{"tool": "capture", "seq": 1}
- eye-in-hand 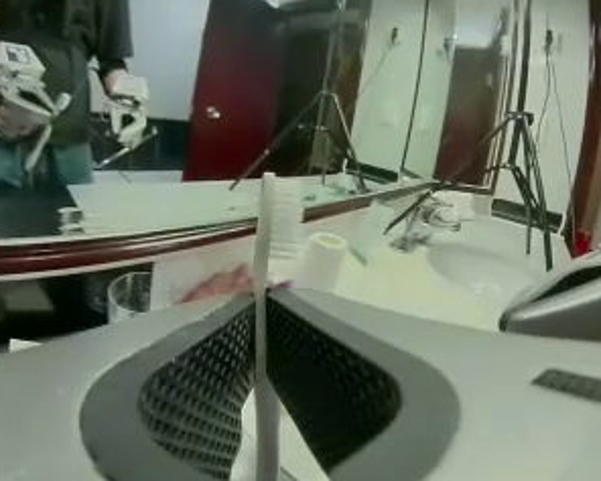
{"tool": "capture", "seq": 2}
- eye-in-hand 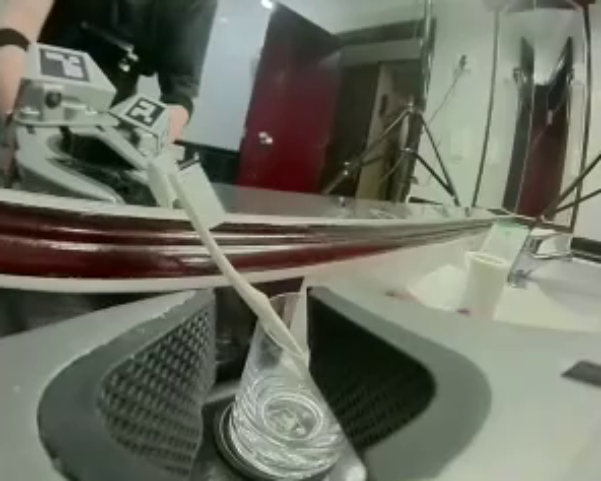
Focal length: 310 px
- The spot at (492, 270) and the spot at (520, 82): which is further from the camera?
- Between the spot at (492, 270) and the spot at (520, 82), the object deeper in the scene is the spot at (520, 82).
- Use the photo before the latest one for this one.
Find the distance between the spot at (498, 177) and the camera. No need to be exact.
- The camera is separated from the spot at (498, 177) by 139 centimeters.
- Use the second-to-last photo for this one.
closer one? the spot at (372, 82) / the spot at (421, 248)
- Between the spot at (372, 82) and the spot at (421, 248), the one closer to the camera is the spot at (421, 248).
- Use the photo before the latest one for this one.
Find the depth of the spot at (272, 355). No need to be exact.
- Relative to the camera, the spot at (272, 355) sits at a depth of 11 centimeters.
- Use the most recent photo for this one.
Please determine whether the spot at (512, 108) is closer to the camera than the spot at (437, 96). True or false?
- true
